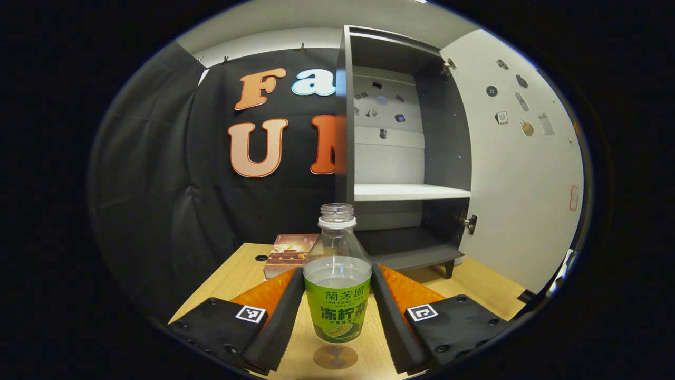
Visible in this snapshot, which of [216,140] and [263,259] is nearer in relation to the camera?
[263,259]

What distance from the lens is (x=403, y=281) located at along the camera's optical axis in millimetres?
102

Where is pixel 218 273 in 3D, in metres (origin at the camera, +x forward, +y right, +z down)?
(0.436, -0.430, 0.338)

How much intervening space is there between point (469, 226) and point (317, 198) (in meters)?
0.613

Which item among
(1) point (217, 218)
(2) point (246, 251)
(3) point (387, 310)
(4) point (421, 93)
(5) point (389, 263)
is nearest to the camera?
(3) point (387, 310)

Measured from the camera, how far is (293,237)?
0.574m

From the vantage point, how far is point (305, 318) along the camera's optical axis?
30.6 centimetres

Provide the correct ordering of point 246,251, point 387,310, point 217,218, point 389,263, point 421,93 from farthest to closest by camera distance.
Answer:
1. point 217,218
2. point 246,251
3. point 421,93
4. point 389,263
5. point 387,310

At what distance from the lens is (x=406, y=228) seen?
0.594m

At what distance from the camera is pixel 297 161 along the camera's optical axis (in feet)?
2.425

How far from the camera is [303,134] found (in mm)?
726

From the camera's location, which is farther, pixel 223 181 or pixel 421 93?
pixel 223 181

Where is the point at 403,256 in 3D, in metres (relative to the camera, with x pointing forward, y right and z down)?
(0.398, 0.183, 0.199)

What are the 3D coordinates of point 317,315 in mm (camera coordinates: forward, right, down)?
(112, -16, 127)

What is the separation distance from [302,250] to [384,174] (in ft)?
1.331

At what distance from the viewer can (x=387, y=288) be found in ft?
0.313

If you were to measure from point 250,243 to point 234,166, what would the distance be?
0.461 m

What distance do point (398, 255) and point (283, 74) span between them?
1077 mm

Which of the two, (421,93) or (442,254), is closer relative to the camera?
(442,254)

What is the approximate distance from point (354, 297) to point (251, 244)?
77.6cm

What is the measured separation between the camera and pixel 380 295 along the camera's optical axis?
3.67 inches

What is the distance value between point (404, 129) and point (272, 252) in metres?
0.682

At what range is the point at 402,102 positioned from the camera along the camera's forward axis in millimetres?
569
